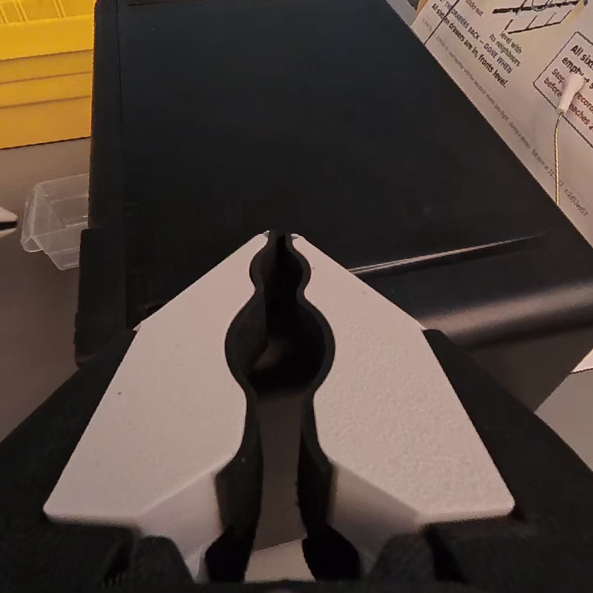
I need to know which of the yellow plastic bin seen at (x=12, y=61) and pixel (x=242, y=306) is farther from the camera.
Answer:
Probably the yellow plastic bin seen at (x=12, y=61).
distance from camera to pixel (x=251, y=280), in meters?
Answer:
Looks like 0.110 m.
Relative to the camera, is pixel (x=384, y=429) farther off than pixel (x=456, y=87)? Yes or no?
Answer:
No
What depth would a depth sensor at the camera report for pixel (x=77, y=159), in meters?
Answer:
Roughly 0.517 m from the viewpoint.
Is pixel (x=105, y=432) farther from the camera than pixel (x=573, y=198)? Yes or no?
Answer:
No
